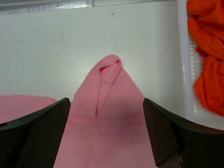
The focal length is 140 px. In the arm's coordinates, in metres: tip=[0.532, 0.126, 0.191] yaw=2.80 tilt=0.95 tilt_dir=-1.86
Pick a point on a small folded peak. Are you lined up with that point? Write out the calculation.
Small folded peak: pixel (108, 79)
Going straight down, the gripper lands at: (114, 97)
Gap right in the image ≈ -0.014 m
Gap up in the image ≈ 0.043 m
Image right, in the arm's axes = (cos(yaw), sin(yaw)) = (cos(2.80), sin(2.80)) = (-0.942, 0.335)
Image up, in the arm's axes = (-sin(yaw), cos(yaw)) = (-0.335, -0.942)
Move = gap right * image right + gap up * image up = -0.014 * (-0.942, 0.335) + 0.043 * (-0.335, -0.942) = (-0.001, -0.045) m
New position = tip + move = (0.532, 0.126) + (-0.001, -0.045) = (0.531, 0.081) m
Length of the move = sqrt((-0.001)^2 + (-0.045)^2) = 0.045 m
Lined up (within 0.02 m)? 0.045 >= 0.02, so no
